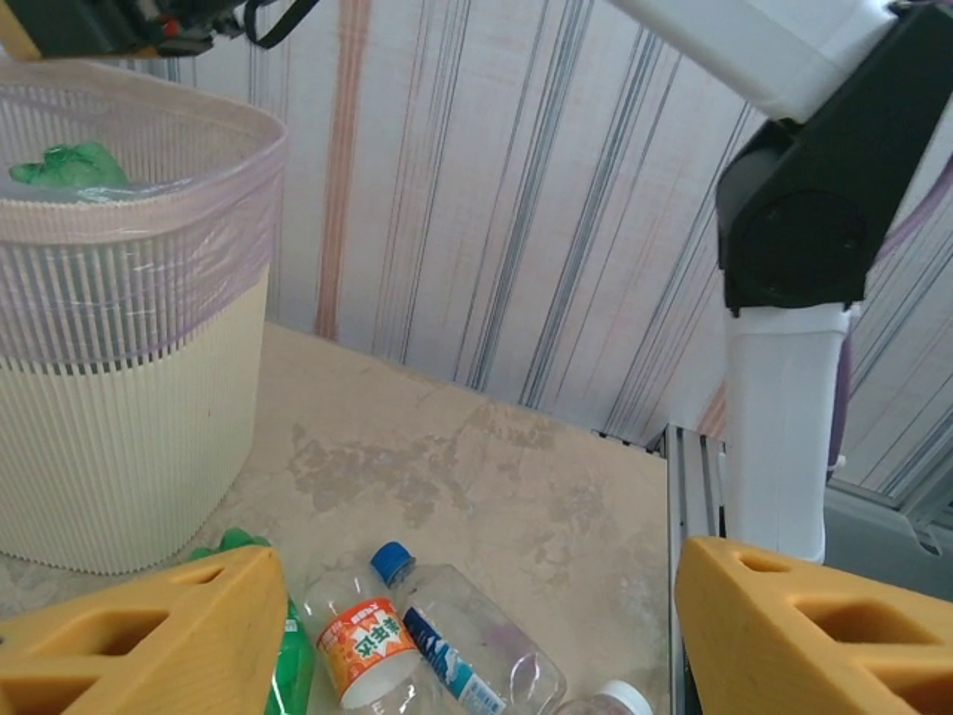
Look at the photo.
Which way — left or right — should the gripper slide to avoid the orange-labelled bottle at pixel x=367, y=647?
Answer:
right
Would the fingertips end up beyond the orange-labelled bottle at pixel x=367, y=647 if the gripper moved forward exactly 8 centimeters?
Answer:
no
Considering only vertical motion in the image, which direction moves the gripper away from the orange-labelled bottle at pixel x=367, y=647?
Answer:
up
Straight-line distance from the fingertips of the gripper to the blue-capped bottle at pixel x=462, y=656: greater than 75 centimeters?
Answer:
no
